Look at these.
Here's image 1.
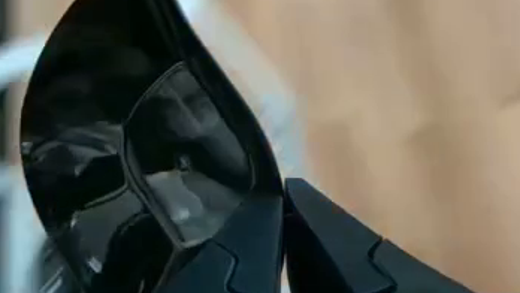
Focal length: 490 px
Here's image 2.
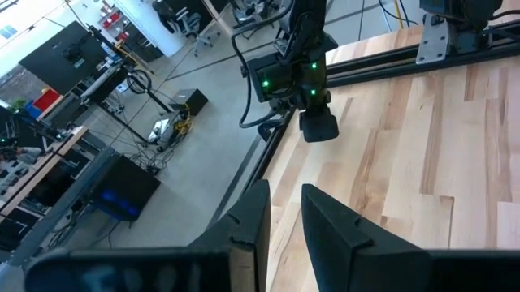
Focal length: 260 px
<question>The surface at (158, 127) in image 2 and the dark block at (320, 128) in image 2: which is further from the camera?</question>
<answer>surface at (158, 127) in image 2</answer>
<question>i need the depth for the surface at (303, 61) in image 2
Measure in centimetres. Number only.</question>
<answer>42.3</answer>
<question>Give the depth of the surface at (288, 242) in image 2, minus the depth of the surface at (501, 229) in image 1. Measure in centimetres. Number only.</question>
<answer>18.6</answer>
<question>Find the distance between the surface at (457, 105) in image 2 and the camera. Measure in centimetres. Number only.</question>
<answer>44.0</answer>
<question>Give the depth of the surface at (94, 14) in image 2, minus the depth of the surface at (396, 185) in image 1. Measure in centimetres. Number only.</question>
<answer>452.8</answer>
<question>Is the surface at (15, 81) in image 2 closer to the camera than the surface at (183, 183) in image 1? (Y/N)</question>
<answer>N.</answer>
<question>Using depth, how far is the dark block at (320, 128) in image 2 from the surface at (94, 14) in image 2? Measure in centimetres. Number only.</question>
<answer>593.7</answer>
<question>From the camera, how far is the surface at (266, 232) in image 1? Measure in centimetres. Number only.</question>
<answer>7.9</answer>
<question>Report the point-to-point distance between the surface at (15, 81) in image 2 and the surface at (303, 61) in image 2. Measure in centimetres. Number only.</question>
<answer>525.6</answer>
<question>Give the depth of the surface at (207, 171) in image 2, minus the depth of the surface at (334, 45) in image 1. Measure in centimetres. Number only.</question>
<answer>204.3</answer>
